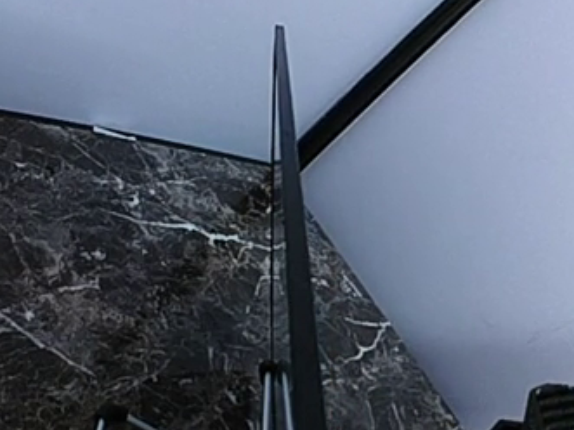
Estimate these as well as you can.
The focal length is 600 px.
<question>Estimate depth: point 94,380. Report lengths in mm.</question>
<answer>388 mm</answer>
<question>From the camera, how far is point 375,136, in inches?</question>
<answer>37.0 in</answer>
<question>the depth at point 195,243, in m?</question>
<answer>0.607 m</answer>
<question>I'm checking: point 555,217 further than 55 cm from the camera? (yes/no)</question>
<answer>Yes</answer>
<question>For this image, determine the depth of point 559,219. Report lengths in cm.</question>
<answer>77.6 cm</answer>
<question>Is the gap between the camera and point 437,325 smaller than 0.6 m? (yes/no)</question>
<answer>No</answer>
